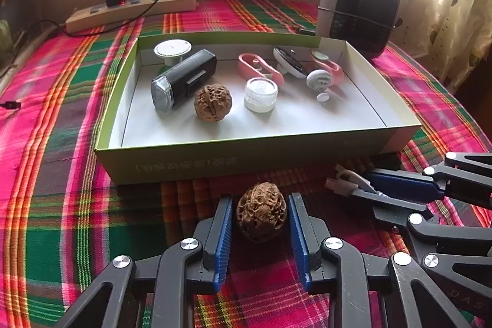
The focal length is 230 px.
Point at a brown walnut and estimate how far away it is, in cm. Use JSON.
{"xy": [261, 215], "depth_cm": 10.2}
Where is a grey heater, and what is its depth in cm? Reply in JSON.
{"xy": [359, 9], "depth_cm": 24.8}
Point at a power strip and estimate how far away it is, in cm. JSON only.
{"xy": [131, 7], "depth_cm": 29.9}
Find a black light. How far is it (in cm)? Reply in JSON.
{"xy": [183, 80], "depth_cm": 16.7}
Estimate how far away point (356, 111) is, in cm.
21.1
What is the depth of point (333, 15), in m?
0.258
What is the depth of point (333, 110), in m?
0.207
